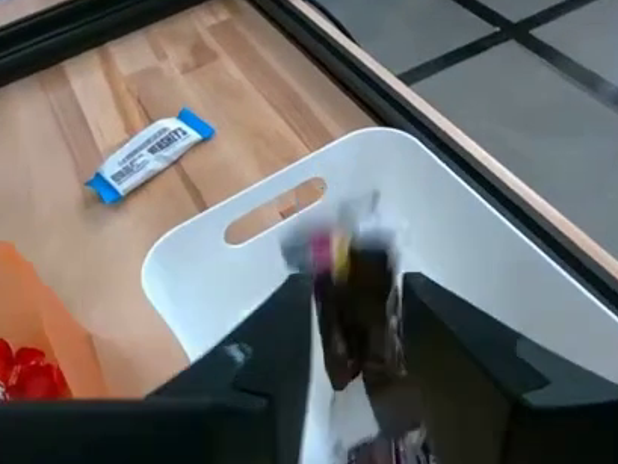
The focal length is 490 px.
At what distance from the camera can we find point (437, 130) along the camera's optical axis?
0.315 metres

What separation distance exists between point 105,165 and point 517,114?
1.440m

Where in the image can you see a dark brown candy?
(354,283)

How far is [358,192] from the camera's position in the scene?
25.5cm

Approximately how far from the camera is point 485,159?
0.979ft

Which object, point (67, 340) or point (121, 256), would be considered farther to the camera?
point (121, 256)

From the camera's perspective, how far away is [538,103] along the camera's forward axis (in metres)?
1.513

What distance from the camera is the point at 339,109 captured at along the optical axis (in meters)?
0.366

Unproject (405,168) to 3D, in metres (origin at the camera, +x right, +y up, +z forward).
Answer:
(0.047, 0.031, 0.235)

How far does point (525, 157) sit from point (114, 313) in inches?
53.52

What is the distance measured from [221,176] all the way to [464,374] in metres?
0.290

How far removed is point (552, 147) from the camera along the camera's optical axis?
4.613ft

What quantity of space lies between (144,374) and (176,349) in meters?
0.020

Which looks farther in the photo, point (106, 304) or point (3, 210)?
point (3, 210)

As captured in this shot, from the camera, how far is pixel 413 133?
31.9 centimetres

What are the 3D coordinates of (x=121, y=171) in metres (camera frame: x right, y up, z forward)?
(-0.130, 0.042, 0.342)

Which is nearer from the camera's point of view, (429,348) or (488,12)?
(429,348)

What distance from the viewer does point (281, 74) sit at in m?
0.401
